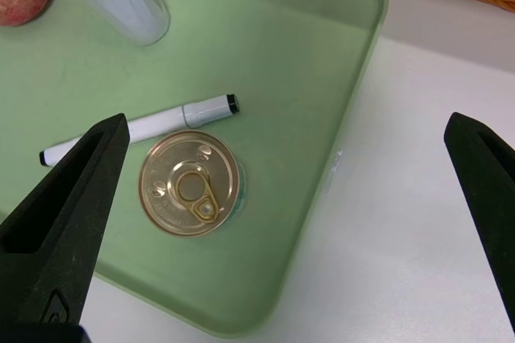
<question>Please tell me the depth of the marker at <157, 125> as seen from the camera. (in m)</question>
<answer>It's 0.290 metres away.</answer>
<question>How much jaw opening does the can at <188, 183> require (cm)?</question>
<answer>Something like 6.7 centimetres.</answer>
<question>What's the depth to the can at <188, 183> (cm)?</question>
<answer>The camera is 25.9 centimetres from the can at <188, 183>.</answer>
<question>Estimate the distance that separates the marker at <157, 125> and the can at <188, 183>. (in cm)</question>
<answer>About 5.6 centimetres apart.</answer>
